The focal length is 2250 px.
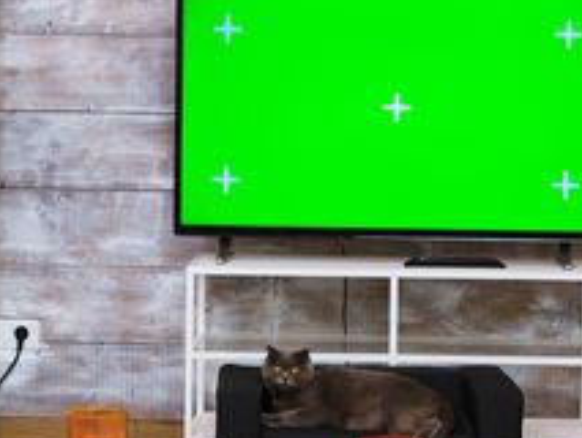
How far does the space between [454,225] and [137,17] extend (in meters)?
1.03

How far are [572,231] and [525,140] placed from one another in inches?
10.5

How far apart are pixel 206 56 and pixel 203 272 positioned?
0.57 meters

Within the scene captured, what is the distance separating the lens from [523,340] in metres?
6.13

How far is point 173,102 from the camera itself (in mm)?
6109

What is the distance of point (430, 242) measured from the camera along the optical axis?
20.0 ft

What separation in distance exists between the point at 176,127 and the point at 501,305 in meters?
1.02

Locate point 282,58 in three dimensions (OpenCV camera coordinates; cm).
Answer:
(-2, -42, 588)

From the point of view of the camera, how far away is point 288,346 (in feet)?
20.1

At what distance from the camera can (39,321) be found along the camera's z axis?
6178 millimetres

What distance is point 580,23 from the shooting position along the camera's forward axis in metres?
5.85

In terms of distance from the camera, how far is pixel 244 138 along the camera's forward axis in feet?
19.4

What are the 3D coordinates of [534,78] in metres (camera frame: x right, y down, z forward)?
(0.64, -0.37, 5.87)

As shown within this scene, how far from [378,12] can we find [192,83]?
519 millimetres

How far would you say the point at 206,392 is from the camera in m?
6.25

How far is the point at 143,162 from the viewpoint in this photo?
241 inches

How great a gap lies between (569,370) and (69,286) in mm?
1388

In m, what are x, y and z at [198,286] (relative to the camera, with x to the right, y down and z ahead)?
(-0.25, 0.18, 6.07)
